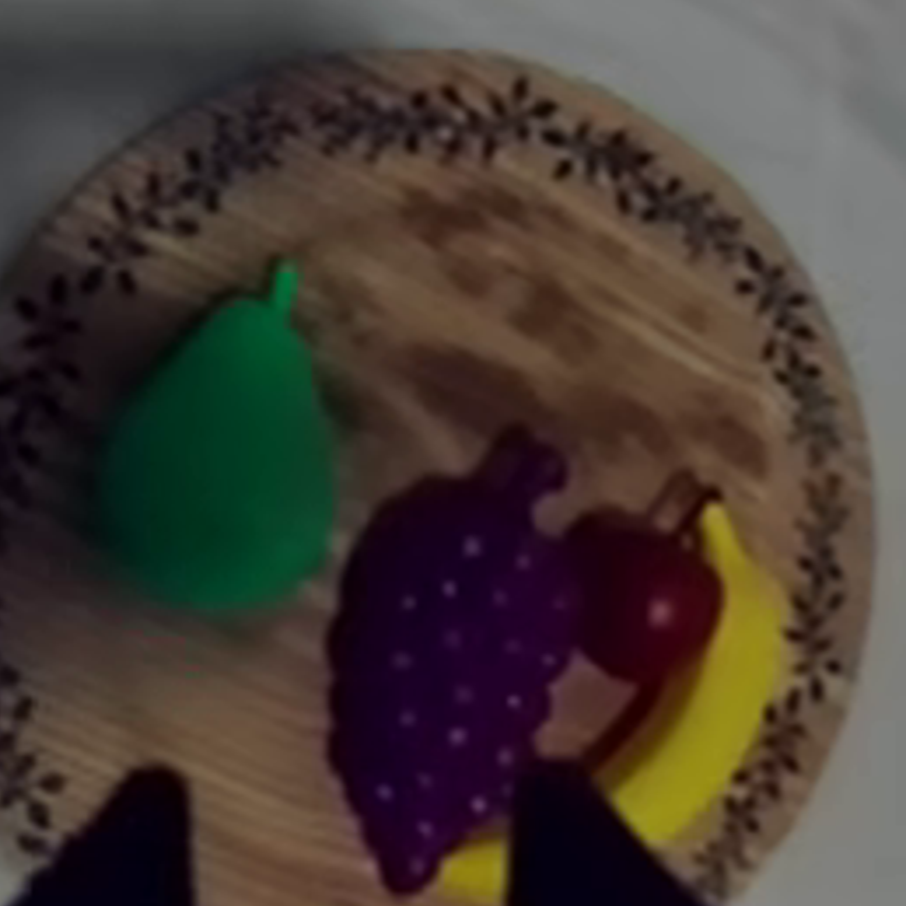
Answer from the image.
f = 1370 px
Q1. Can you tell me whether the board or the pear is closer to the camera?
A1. the pear

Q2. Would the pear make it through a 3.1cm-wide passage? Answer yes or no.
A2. no

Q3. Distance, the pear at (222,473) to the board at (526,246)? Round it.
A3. 13cm

